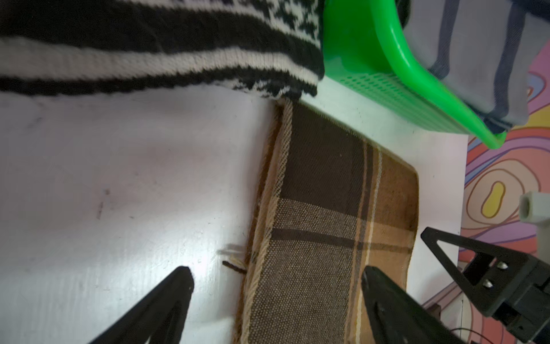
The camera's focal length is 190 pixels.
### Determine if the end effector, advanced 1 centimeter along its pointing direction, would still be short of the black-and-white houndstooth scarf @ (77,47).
yes

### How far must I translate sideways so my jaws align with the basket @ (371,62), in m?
Something like 0.08 meters right.

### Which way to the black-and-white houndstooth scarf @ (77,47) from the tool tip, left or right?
Hmm, left.

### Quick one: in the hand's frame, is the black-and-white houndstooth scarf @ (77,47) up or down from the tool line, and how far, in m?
Go 0.09 meters up.

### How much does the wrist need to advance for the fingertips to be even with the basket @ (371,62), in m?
Roughly 0.11 meters ahead of the tips.

